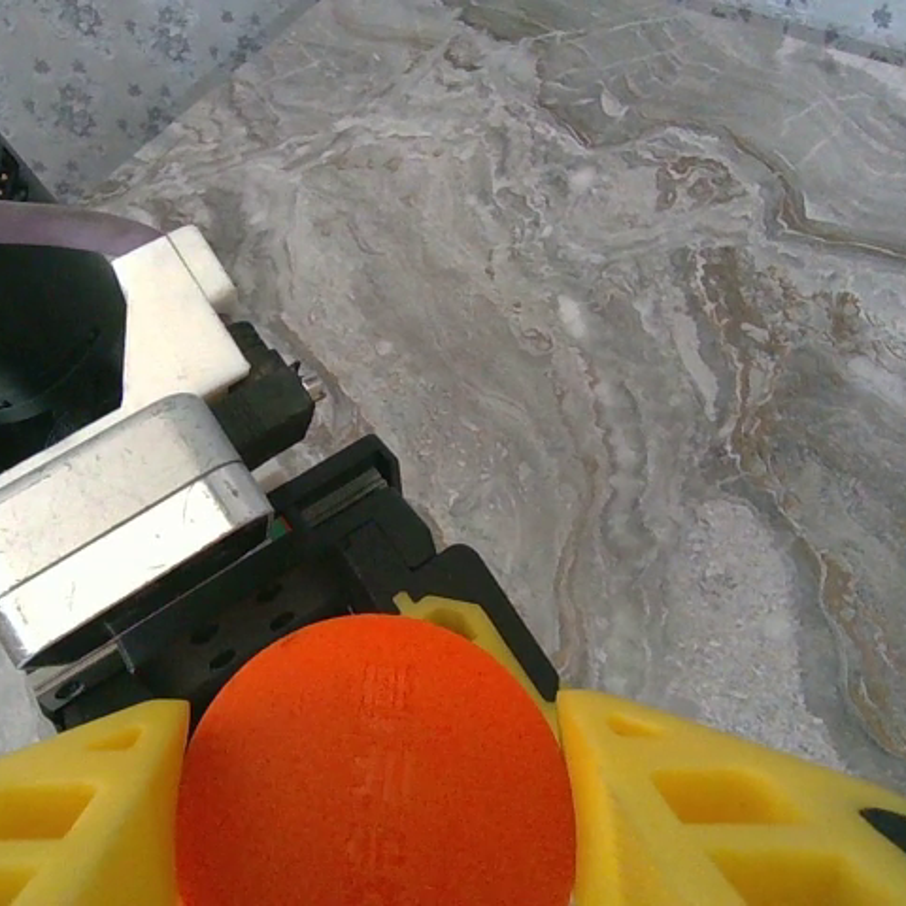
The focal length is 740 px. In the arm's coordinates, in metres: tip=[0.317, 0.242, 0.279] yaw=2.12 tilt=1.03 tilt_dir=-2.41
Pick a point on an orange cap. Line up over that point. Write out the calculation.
Orange cap: pixel (370, 765)
Going straight down, the gripper lands at: (371, 732)
Error right in the picture ~ 0.002 m
Error up in the picture ~ -0.006 m
Picture right, in the arm's axes = (cos(yaw), sin(yaw)) = (cos(2.12), sin(2.12)) = (-0.522, 0.853)
Picture up, in the arm's axes = (-sin(yaw), cos(yaw)) = (-0.853, -0.522)
Move = error right * picture right + error up * picture up = 0.002 * (-0.522, 0.853) + (-0.006) * (-0.853, -0.522) = (0.004, 0.005) m
Target = tip + move = (0.317, 0.242) + (0.004, 0.005) = (0.321, 0.247) m
Length of the move = sqrt(0.004**2 + 0.005**2) = 0.006 m
Lined up to begin with (within 0.02 m)? 0.006 < 0.02, so yes
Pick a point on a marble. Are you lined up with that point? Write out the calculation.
Marble: pixel (618, 255)
Going straight down, the gripper lands at: (371, 732)
Error right in the picture ~ 0.086 m
Error up in the picture ~ 0.313 m
Picture right, in the arm's axes = (cos(yaw), sin(yaw)) = (cos(2.12), sin(2.12)) = (-0.522, 0.853)
Picture up, in the arm's axes = (-sin(yaw), cos(yaw)) = (-0.853, -0.522)
Move = error right * picture right + error up * picture up = 0.086 * (-0.522, 0.853) + 0.313 * (-0.853, -0.522) = (-0.312, -0.090) m
Target = tip + move = (0.317, 0.242) + (-0.312, -0.090) = (0.005, 0.152) m
Length of the move = sqrt((-0.312)**2 + (-0.090)**2) = 0.325 m
Lined up (within 0.02 m)? 0.325 >= 0.02, so no
